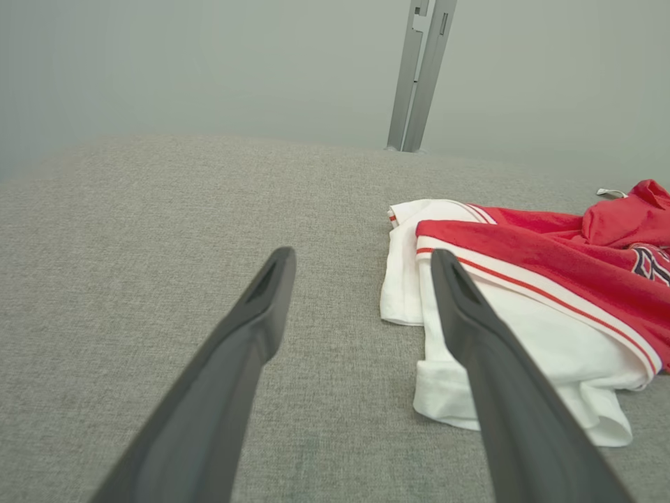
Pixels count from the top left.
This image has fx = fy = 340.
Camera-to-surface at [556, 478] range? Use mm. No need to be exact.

48 millimeters

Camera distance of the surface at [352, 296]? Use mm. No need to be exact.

224 millimeters

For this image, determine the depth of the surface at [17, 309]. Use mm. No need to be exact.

205 millimeters

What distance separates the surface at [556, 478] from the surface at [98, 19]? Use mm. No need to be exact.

835 millimeters

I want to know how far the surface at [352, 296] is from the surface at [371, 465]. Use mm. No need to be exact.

96 millimeters

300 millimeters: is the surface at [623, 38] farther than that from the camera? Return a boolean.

true

